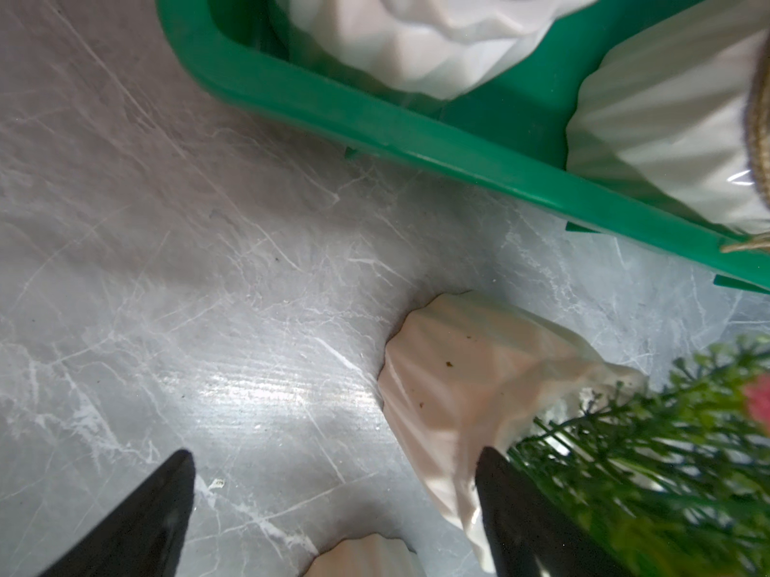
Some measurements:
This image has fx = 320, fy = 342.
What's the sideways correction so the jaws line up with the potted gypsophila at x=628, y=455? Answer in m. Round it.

0.08 m right, more or less.

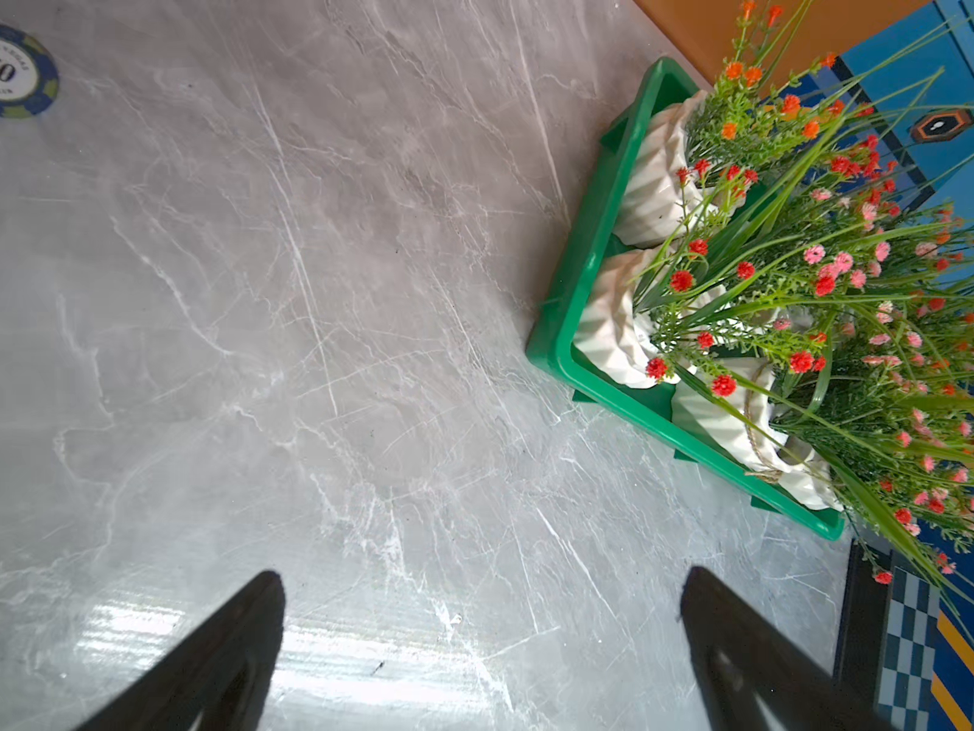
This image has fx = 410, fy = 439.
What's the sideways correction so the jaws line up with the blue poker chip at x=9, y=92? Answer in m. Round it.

0.23 m left, more or less.

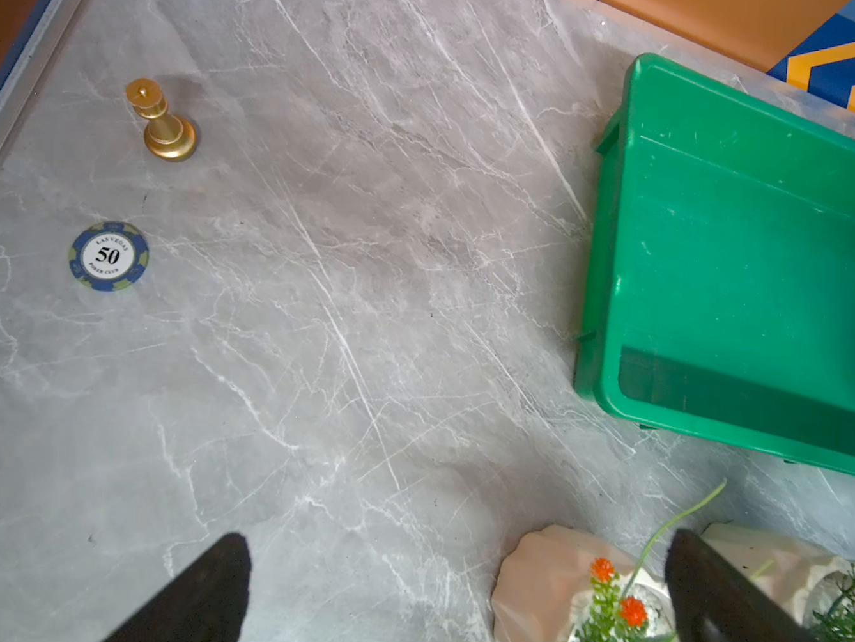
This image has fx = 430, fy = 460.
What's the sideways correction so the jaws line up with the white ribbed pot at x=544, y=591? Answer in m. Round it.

0.04 m right, more or less.

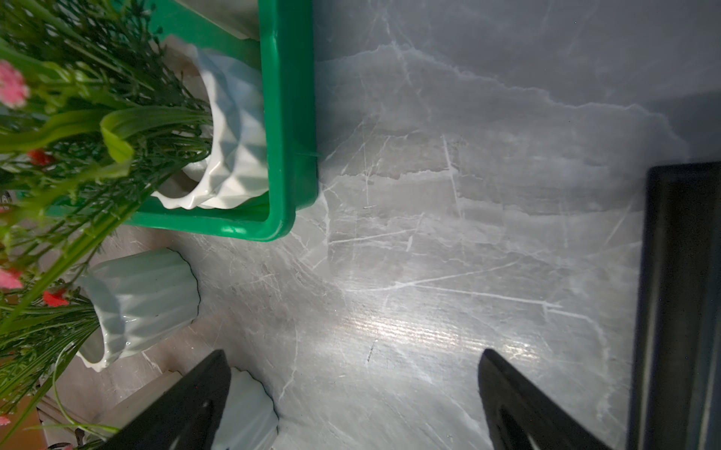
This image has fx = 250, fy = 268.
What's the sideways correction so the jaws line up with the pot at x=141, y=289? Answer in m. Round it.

0.20 m left, more or less.

